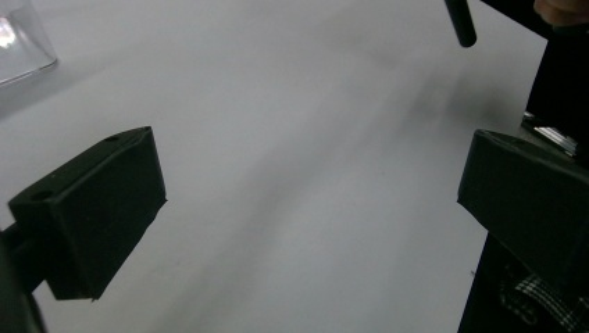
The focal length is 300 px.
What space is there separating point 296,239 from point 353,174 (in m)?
0.066

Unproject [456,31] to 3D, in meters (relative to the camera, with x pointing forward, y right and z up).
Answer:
(0.210, 0.114, 0.095)

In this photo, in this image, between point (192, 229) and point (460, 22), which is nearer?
point (192, 229)

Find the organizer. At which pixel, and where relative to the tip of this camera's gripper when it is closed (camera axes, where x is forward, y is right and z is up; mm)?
(24, 42), offset (64, -160, 67)

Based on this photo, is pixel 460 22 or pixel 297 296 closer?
pixel 297 296

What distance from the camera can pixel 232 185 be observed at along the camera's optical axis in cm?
18.6

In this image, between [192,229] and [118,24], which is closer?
[192,229]

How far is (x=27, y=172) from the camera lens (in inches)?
6.23

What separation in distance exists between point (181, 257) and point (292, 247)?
0.061 metres

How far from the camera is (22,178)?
0.156 metres

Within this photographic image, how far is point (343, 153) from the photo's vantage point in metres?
0.221

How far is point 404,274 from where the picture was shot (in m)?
0.185

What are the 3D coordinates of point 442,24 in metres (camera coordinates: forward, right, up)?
(0.368, 0.182, 0.176)

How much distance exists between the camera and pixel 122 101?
0.640ft

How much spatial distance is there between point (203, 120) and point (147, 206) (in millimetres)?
134

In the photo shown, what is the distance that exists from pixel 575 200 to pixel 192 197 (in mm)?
164

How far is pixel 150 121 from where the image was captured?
0.635ft

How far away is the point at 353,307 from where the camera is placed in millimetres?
167
